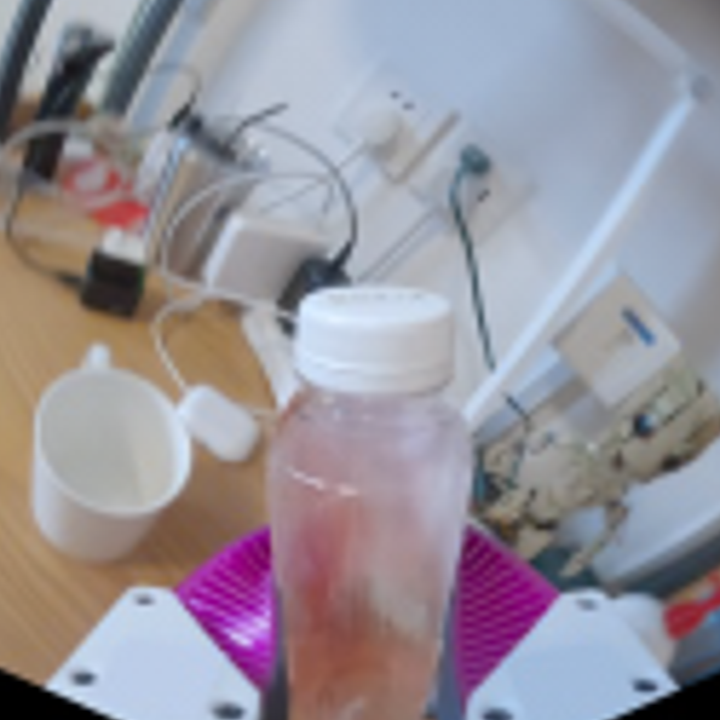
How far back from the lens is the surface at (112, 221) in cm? 40.2
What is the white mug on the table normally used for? It is used for holding drinks such as tea or coffee.
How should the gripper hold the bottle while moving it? Grip it firmly around the body without squeezing too hard, and keep it upright.
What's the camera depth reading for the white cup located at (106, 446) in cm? 25.2
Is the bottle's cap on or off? On
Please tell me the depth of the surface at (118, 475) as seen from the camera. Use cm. 26.7
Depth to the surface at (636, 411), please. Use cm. 29.4
